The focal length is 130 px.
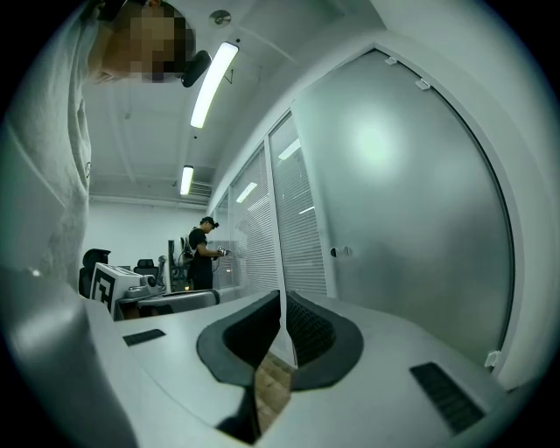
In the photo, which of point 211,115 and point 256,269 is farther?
point 211,115

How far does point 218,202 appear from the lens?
280.6 cm

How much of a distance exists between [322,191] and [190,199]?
460.9 centimetres

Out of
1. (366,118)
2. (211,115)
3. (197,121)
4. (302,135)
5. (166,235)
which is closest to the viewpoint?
(366,118)

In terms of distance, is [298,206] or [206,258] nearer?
[298,206]

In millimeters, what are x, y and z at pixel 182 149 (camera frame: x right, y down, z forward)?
(-2248, -1716, 2372)

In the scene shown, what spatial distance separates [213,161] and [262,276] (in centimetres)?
342.9

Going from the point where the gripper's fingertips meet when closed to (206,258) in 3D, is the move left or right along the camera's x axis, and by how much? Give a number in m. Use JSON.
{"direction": "left", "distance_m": 1.017}

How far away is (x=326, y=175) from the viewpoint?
2.424ft

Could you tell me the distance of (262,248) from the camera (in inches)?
49.70

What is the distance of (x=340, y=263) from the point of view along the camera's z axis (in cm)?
65.0

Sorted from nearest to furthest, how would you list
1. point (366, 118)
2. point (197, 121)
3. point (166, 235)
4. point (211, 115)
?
point (366, 118)
point (197, 121)
point (211, 115)
point (166, 235)

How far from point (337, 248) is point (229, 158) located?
8.469ft

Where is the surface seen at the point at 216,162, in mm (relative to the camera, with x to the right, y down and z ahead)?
(-1782, -1719, 3267)

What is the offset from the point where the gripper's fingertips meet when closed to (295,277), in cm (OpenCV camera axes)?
(11.2, 33.5, 80.4)

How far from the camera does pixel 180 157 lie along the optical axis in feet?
8.465

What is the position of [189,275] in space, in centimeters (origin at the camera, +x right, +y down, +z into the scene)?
(-128.4, 72.0, 157.7)

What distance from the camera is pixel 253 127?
1.621m

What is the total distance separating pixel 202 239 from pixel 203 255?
0.699 ft

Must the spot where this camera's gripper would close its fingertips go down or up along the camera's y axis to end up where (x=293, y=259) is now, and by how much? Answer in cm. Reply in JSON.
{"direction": "down", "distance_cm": 20.3}

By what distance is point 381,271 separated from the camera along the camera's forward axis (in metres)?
0.489

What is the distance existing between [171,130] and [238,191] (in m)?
2.266

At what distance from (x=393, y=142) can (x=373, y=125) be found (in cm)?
15.1

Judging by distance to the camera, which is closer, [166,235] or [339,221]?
[339,221]

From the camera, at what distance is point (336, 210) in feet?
2.259

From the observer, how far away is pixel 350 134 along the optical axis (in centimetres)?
61.1

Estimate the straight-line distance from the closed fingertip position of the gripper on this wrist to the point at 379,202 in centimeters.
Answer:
62.8
